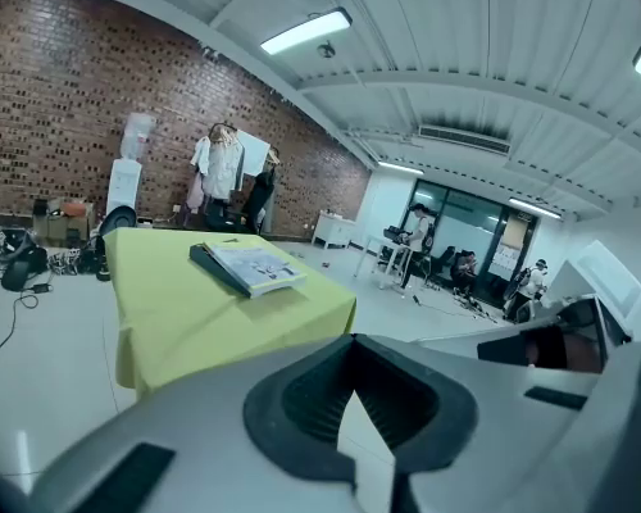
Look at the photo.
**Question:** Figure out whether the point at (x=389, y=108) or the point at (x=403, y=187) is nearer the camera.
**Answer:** point at (x=389, y=108)

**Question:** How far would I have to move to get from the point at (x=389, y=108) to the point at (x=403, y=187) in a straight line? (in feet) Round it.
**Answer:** 8

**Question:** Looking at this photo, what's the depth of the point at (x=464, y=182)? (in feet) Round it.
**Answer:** 13

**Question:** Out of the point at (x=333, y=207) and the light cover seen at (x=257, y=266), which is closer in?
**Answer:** light cover seen at (x=257, y=266)

